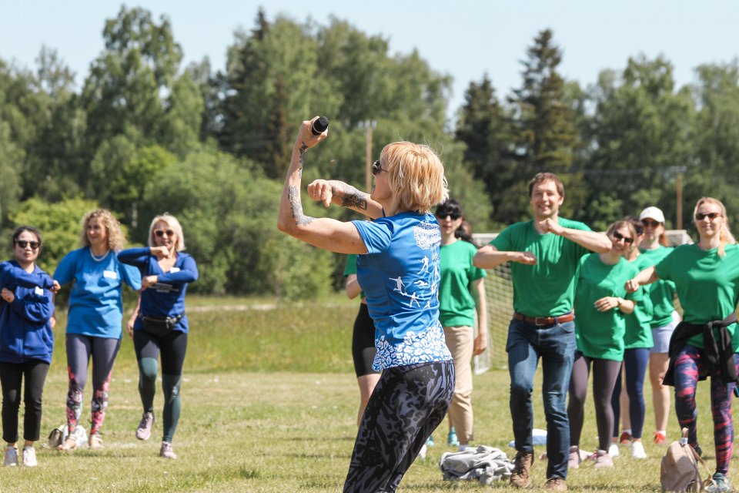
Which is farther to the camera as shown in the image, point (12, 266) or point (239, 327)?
point (239, 327)

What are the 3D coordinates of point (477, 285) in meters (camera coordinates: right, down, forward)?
(0.97, 0.35, 16.17)

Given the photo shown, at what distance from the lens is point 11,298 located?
550 inches

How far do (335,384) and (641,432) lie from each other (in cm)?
1272

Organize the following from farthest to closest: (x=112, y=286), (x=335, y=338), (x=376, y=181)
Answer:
(x=335, y=338) → (x=112, y=286) → (x=376, y=181)

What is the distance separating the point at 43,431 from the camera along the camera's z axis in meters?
17.8

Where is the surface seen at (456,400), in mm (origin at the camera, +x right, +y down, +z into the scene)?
(746, 1329, 15553)

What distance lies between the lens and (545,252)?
1250cm

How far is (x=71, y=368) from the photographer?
16214 millimetres

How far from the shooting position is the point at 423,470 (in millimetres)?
14053

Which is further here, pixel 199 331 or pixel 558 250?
pixel 199 331

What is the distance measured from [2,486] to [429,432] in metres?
5.35

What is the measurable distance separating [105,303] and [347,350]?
2026 centimetres

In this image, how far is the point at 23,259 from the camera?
14.5 m

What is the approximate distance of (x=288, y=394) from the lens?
84.4 ft

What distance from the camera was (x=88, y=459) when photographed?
14755mm

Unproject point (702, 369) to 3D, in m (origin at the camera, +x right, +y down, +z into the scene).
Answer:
(2.31, 0.85, 12.50)

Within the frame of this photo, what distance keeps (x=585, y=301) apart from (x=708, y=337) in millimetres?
2778

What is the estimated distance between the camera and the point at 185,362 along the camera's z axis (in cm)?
3413

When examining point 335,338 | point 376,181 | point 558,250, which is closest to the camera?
point 376,181

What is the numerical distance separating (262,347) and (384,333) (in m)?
28.8

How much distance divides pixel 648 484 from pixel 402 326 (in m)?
5.59

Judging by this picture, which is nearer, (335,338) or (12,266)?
(12,266)
